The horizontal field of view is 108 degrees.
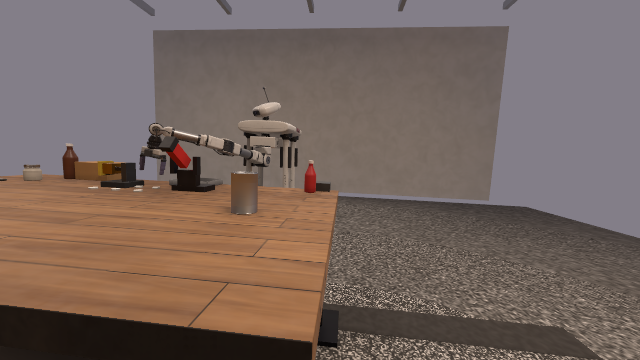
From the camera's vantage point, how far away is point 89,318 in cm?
29.4

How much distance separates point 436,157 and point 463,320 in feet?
18.92

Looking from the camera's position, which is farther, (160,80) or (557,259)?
(160,80)

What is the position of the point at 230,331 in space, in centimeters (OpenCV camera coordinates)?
(-10.5, 17.8, 27.7)

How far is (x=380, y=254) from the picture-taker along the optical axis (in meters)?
2.61

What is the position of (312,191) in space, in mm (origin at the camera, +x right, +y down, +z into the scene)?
(-42, 64, 1311)

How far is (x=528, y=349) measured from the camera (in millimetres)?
1346

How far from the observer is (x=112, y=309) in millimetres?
306

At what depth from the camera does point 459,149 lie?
653.1 cm

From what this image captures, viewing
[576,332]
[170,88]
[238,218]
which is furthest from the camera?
[170,88]

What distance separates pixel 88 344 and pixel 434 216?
4874 mm

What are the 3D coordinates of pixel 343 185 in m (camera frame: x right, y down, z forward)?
(0.694, 0.162, 6.959)

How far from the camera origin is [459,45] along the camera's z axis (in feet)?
20.59

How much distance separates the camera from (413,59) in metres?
6.42

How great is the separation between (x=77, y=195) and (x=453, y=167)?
7.36 meters

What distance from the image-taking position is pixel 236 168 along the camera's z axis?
7.25 meters

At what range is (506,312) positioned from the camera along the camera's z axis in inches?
66.29

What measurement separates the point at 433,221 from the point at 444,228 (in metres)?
0.40

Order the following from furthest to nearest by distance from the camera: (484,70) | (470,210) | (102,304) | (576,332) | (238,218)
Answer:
(484,70), (470,210), (576,332), (238,218), (102,304)

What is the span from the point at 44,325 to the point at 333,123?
22.314 feet

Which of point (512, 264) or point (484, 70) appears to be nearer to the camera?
point (512, 264)

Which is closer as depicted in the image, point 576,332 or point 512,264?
point 576,332

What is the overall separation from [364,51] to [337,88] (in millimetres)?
1221
